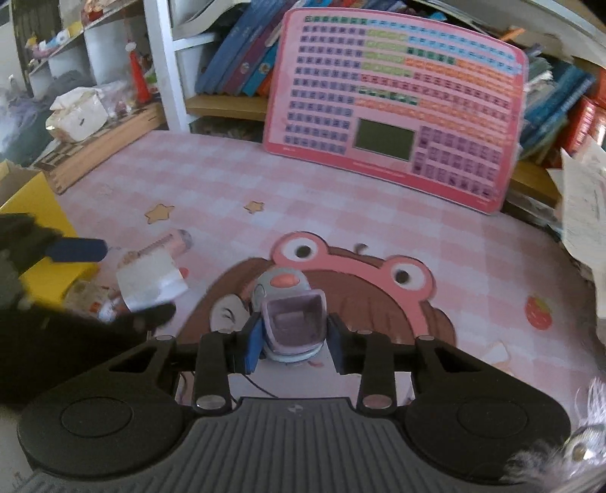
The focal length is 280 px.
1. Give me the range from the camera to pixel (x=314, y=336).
12.4 centimetres
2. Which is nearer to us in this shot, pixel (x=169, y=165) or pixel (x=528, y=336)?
pixel (x=528, y=336)
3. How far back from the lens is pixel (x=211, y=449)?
4.2 centimetres
